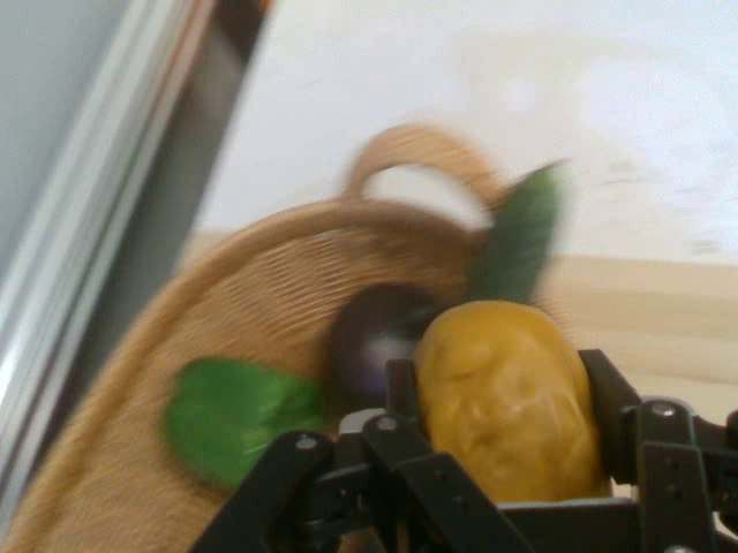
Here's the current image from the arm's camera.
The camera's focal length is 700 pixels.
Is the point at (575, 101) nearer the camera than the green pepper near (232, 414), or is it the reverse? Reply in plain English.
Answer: Of the point at (575, 101) and the green pepper near (232, 414), the one in front from the camera's view is the green pepper near (232, 414).
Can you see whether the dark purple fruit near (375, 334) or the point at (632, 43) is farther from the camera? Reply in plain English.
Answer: Of the dark purple fruit near (375, 334) and the point at (632, 43), the one farther from the camera is the point at (632, 43).
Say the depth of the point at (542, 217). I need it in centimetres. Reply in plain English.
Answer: The range from the camera to the point at (542, 217) is 30.2 cm.
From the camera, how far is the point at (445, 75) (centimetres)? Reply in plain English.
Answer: Seen from the camera, the point at (445, 75) lies at a depth of 49.8 cm.
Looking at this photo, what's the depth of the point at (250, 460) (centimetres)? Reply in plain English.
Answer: The depth of the point at (250, 460) is 36.7 cm.
